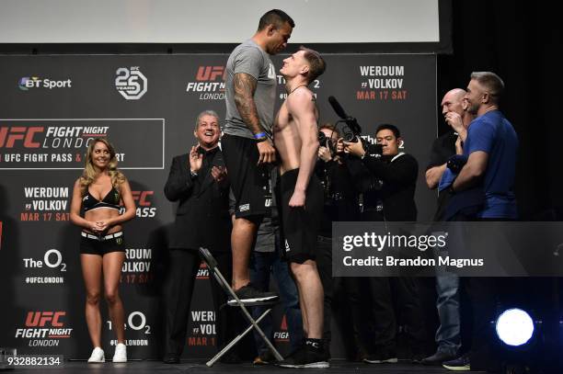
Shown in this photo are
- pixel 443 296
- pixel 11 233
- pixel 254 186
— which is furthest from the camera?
pixel 11 233

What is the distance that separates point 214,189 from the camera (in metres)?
5.29

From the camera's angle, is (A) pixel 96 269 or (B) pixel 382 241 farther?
(A) pixel 96 269

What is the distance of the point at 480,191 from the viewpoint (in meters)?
3.84

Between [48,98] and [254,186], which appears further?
[48,98]

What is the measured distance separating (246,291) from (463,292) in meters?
1.23

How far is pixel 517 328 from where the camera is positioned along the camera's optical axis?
3.18 metres

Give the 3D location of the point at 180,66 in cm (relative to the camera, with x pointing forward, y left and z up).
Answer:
(600, 79, 95)

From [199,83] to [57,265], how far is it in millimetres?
1781

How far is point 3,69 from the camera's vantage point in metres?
5.99

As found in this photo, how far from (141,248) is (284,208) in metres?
2.24

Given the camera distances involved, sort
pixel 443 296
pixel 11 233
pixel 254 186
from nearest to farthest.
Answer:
pixel 254 186, pixel 443 296, pixel 11 233

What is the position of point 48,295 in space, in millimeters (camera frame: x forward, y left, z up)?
(5816, 1779, -828)

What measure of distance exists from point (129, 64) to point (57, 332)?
84.0 inches

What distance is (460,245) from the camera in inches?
149

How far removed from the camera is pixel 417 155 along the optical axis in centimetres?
582

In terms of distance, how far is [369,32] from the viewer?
5934mm

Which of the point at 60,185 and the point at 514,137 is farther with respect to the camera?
the point at 60,185

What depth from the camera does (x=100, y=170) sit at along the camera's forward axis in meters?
5.66

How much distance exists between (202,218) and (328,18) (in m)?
1.92

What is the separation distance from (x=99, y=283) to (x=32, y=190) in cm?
100

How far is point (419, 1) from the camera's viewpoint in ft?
19.5

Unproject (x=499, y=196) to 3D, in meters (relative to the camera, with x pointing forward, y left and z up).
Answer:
(3.83, -1.10, -0.05)
